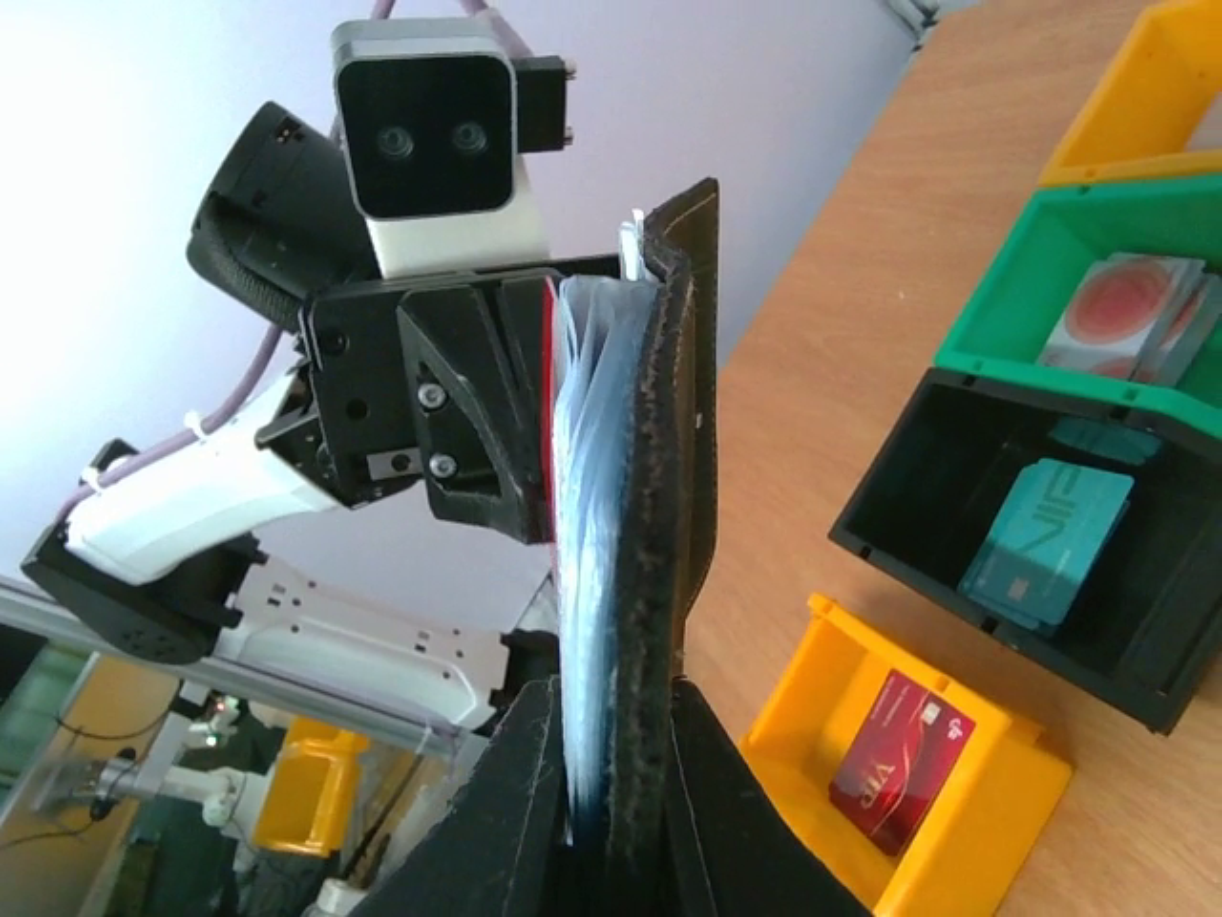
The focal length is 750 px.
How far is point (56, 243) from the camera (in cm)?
67.2
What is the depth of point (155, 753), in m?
0.886
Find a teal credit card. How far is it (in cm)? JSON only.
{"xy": [1058, 516], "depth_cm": 40.0}
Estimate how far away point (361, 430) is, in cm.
22.2
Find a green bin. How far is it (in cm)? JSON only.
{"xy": [1079, 224], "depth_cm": 42.6}
